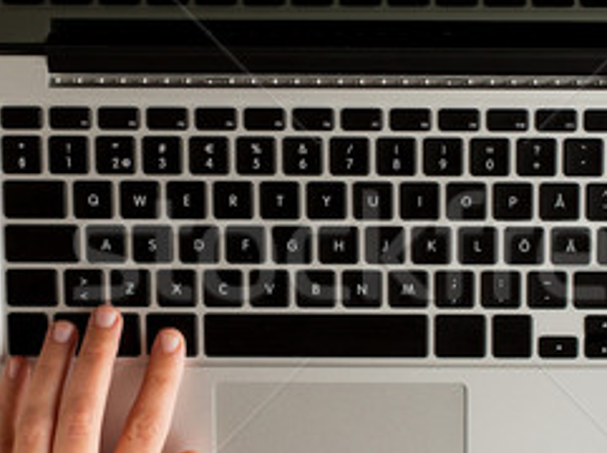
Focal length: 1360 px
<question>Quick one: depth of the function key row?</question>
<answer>Maybe 53.7cm.</answer>
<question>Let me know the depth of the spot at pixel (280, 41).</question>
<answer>Estimated at 52.3cm.</answer>
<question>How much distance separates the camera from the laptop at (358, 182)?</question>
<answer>53.9cm, roughly.</answer>
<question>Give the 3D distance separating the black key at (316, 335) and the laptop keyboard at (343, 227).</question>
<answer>That's roughly 4.4cm.</answer>
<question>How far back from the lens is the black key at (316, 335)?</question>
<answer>Maybe 54.1cm.</answer>
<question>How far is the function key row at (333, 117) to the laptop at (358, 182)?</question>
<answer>2.8cm</answer>
